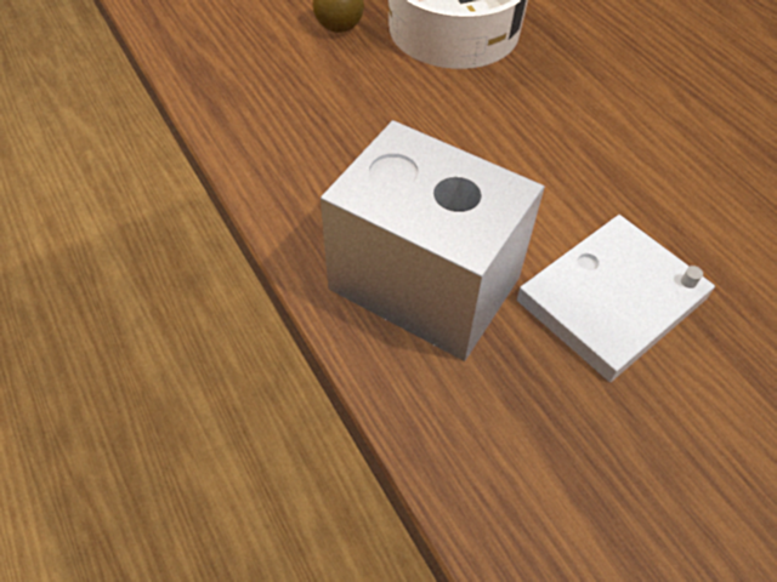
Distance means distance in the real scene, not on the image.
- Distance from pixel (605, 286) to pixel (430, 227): 0.124m
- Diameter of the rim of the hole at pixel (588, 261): 0.013m
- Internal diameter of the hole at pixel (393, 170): 0.026m
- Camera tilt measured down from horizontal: 54°
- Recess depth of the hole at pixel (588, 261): 0.004m
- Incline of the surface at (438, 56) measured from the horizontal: 87°
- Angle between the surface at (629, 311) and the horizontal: 0°
